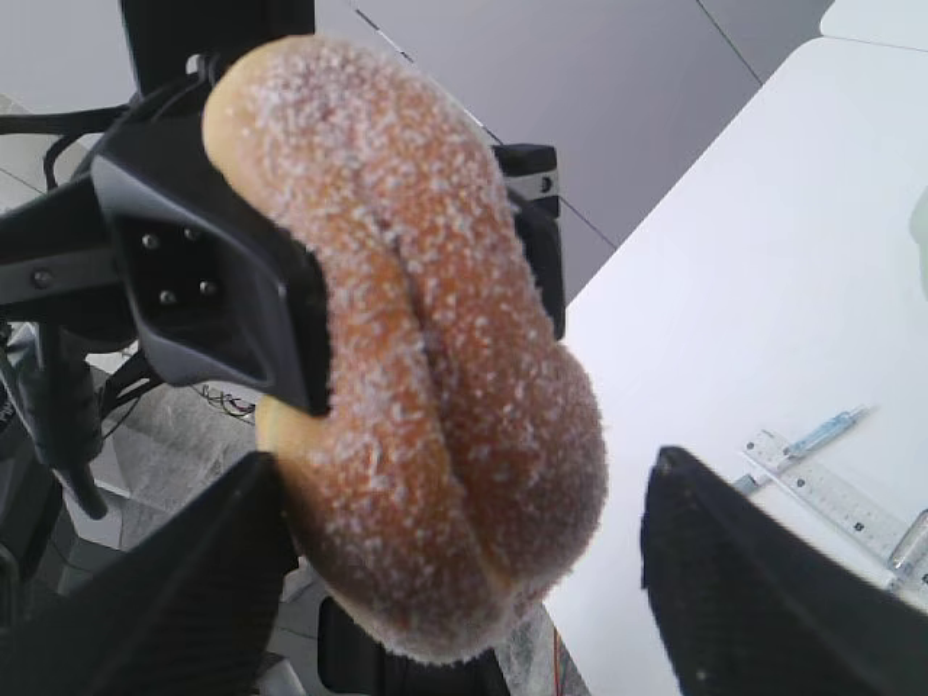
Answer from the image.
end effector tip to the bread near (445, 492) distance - 1.9cm
